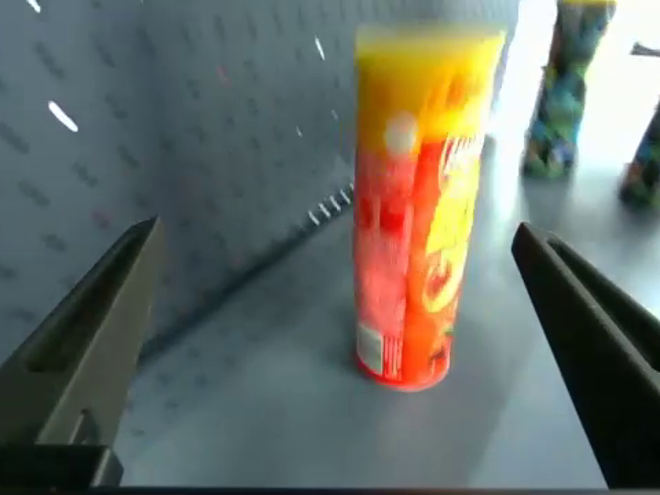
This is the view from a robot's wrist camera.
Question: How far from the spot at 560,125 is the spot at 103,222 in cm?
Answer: ~51.4 cm

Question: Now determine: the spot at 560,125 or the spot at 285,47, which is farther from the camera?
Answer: The spot at 560,125

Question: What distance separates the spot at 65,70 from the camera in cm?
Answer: ~18.6 cm

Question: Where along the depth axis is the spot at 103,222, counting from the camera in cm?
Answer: ~21.8 cm

